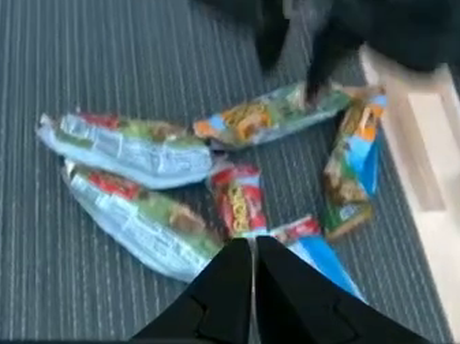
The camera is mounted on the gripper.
how long is the wrapper at (149, 150)
a. 5.0 centimetres
b. 11.2 centimetres
c. 16.7 centimetres
d. 7.5 centimetres
b.
I'd like the distance from the camera to the wrapper at (149, 150).
a. 30.0 centimetres
b. 14.2 centimetres
a.
